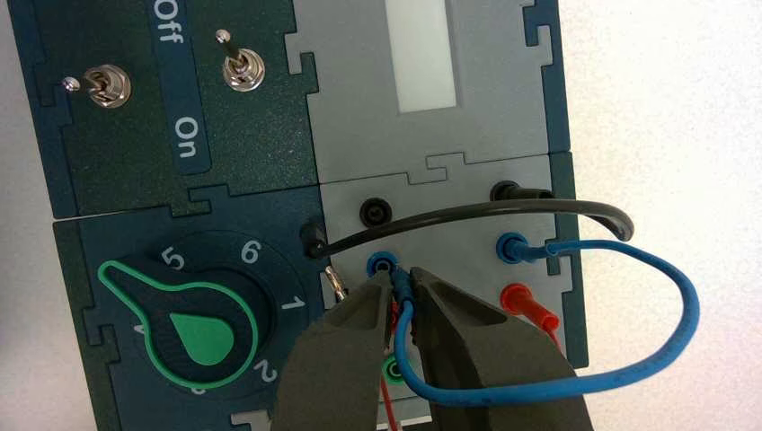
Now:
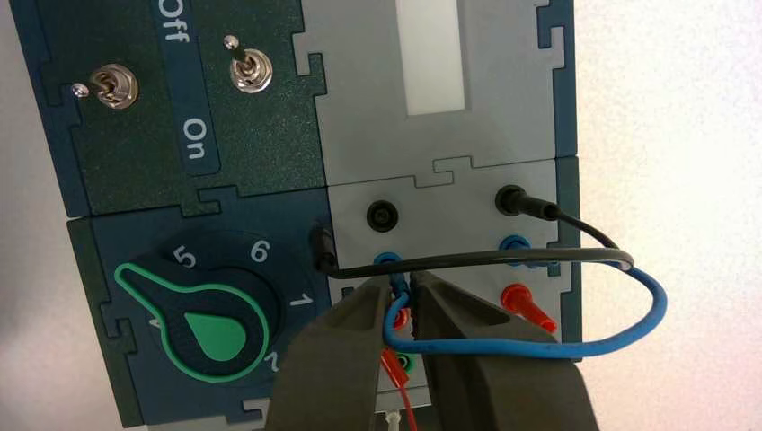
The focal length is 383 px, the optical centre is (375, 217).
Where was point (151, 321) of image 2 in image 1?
[136, 328]
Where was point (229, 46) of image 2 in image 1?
[221, 39]
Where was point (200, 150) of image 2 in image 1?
[192, 149]
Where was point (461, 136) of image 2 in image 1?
[453, 133]
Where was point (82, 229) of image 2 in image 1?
[68, 230]
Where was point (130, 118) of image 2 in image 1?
[122, 118]
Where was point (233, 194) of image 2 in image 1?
[224, 193]
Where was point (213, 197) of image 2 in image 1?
[203, 197]
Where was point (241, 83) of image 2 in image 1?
[233, 82]
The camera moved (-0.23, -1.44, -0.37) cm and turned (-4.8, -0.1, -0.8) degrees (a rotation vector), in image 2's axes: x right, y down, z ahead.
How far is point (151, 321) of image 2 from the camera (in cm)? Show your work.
Match in image 1: (136, 328)
Lens distortion: small
Without the rotation = (136, 328) rotated by (4.8, 0.1, 0.8) degrees = (140, 291)
Shift in y = 291 - 321 = -30 px
Pixels from centre = 291 - 217 = 74 px
Depth = (focal length * move down - pixels from centre * move ahead) / shift = (383 * (-1.44) - 74 * (-0.37)) / (-30) = (-551.52 - (-27.38)) / (-30) = -524.14 / (-30) = 17.5 cm
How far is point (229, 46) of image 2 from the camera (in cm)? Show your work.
Match in image 1: (221, 39)
Lens distortion: small
Without the rotation = (221, 39) rotated by (4.8, 0.1, 0.8) degrees = (218, -4)
Shift in y = -4 - 46 = -50 px
Pixels from centre = -4 - 217 = -221 px
Depth = (focal length * move down - pixels from centre * move ahead) / shift = (383 * (-1.44) - (-221) * (-0.37)) / (-50) = (-551.52 - 81.77) / (-50) = -633.29 / (-50) = 12.7 cm
